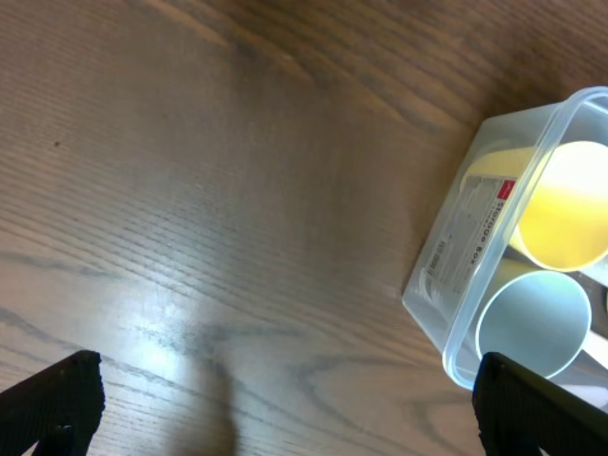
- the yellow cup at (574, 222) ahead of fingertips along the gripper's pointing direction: 163 mm.
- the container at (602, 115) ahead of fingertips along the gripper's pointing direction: 167 mm.
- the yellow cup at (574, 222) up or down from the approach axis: Down.
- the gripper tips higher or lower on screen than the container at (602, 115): Lower.
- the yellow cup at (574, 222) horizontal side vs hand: Right.
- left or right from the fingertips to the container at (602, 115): Right.
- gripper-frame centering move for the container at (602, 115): Right 182 mm, up 28 mm.
